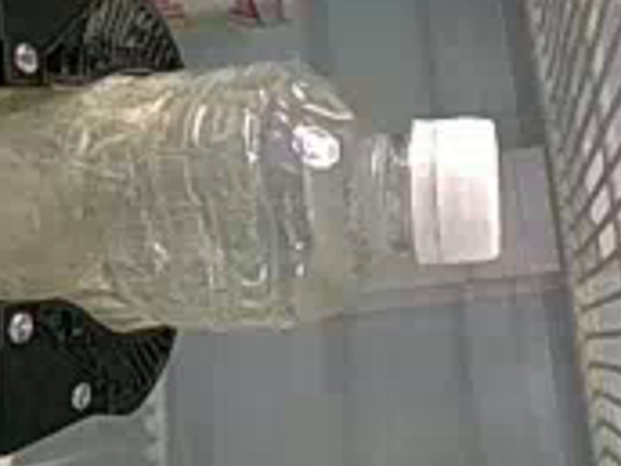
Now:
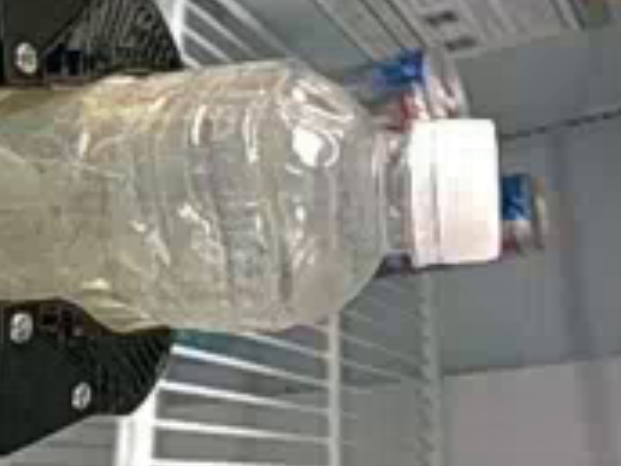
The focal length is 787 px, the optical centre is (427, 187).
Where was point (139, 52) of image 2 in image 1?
on the gripper
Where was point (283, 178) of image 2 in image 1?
moved
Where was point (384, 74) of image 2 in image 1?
out of view
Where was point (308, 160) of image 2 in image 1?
moved
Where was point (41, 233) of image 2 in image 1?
moved
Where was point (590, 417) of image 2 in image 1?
hidden
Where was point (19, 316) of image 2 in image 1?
on the gripper
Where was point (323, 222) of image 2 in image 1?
moved
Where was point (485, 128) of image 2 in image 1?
moved
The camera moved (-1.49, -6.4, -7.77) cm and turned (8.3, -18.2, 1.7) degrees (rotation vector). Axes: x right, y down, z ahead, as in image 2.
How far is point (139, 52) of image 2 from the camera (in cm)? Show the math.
In image 1: it moves with the camera, so can't triangulate
Depth ≈ 16.7 cm
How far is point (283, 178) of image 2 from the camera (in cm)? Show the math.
In image 1: it moved, so can't triangulate
Depth ≈ 14.5 cm
